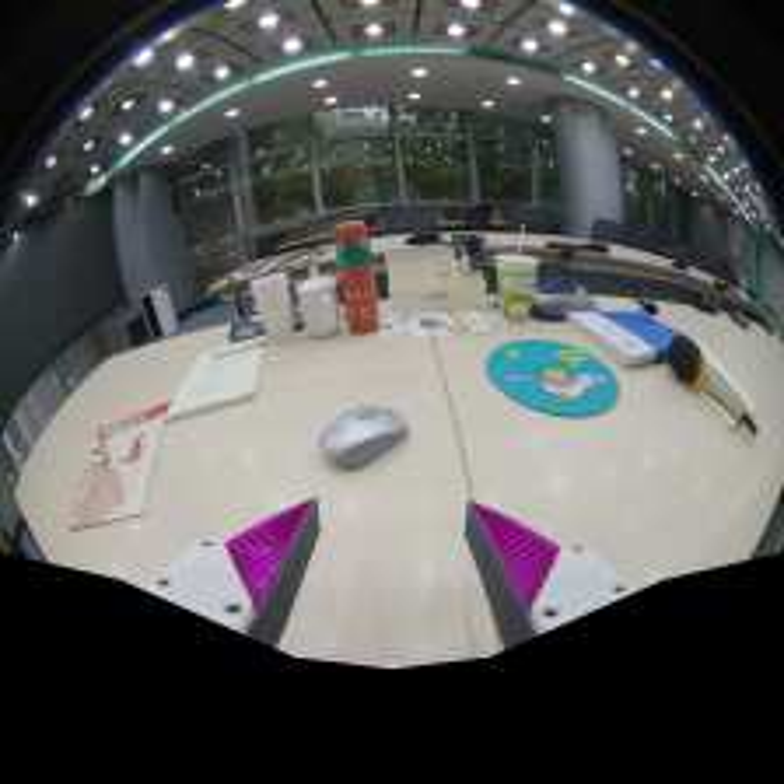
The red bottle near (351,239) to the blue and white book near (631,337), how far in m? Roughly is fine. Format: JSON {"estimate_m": 0.57}
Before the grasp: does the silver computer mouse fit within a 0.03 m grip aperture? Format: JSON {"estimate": false}
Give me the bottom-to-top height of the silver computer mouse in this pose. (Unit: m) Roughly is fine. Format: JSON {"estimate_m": 0.04}
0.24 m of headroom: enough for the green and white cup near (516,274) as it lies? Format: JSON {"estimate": true}
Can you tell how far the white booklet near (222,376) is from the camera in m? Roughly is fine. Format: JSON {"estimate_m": 0.50}
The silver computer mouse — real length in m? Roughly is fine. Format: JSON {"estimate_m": 0.09}
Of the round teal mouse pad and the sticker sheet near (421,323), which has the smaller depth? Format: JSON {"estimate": "round teal mouse pad"}
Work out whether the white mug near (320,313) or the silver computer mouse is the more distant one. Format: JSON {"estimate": "white mug"}
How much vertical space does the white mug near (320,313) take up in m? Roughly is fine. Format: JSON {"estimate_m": 0.12}
